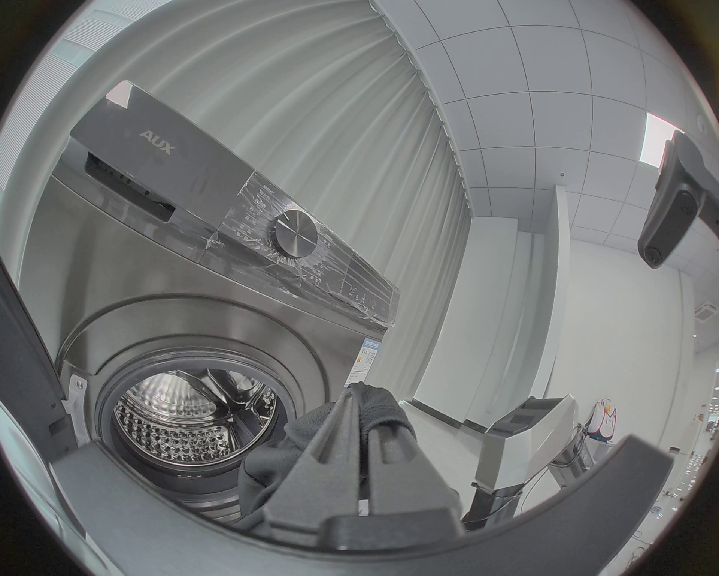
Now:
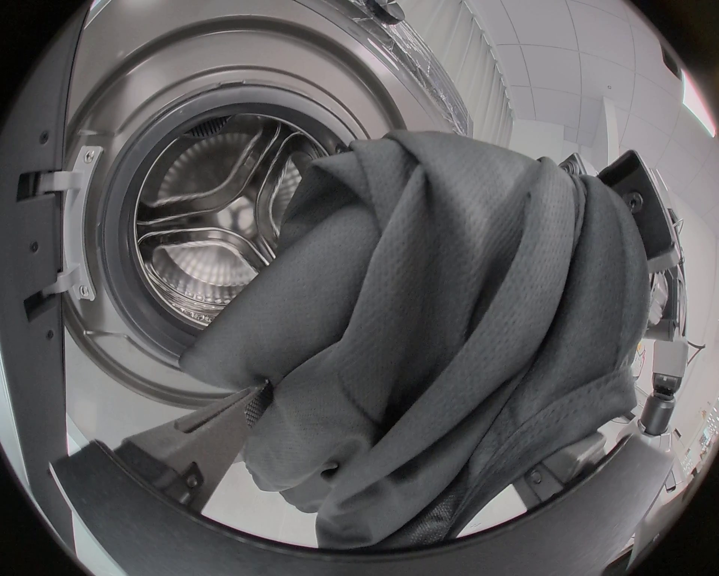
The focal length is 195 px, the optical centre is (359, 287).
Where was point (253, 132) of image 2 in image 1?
hidden
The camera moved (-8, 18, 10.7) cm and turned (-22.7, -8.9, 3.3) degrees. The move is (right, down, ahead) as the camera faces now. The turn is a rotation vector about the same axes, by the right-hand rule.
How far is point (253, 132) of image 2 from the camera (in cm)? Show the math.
In image 1: hidden, so can't triangulate
Depth ≈ 31.8 cm
